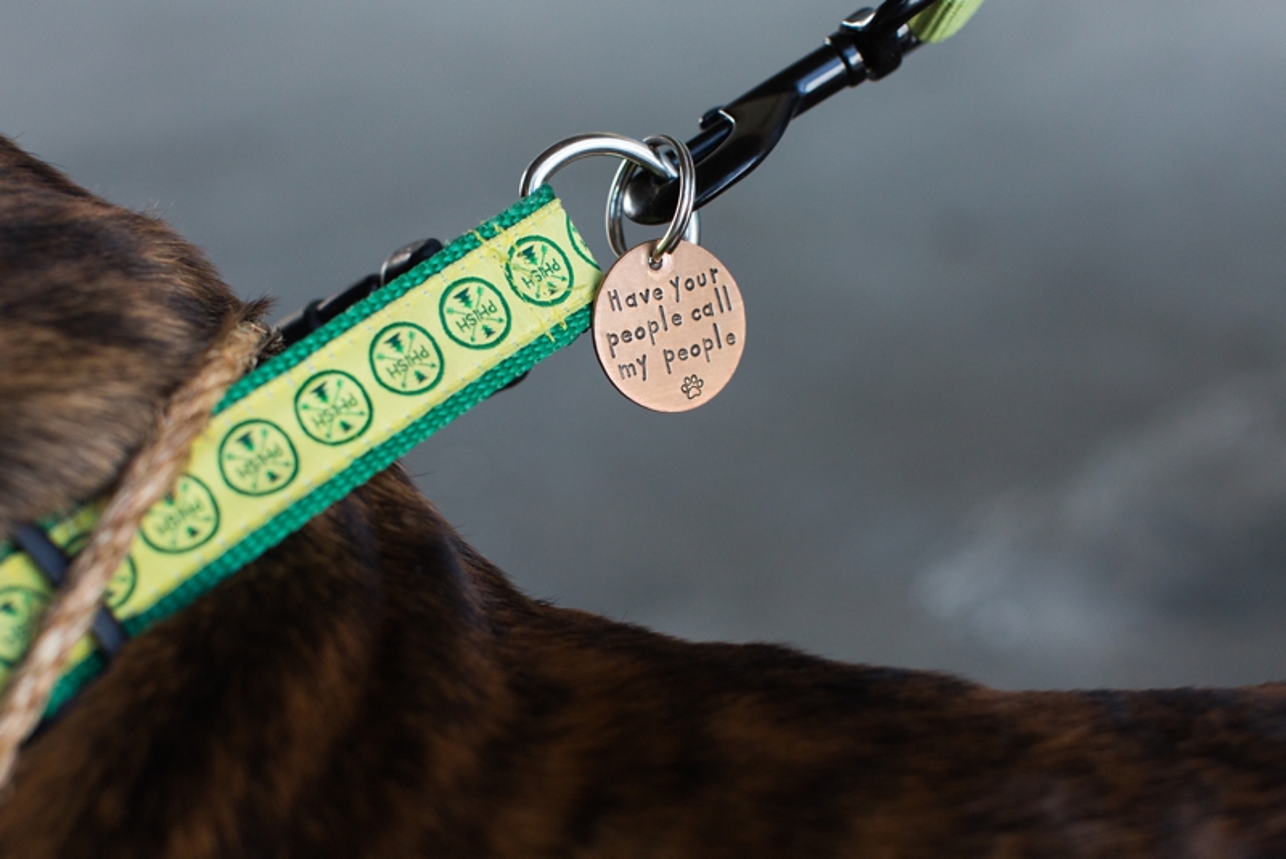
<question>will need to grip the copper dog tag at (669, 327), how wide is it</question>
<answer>The copper dog tag at (669, 327) is roughly 1.1 inches across.</answer>
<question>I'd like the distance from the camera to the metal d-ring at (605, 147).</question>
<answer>The scene depth at the metal d-ring at (605, 147) is 12.5 inches.</answer>
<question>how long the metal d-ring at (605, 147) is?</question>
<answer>The actual length of the metal d-ring at (605, 147) is close to 1.2 inches.</answer>
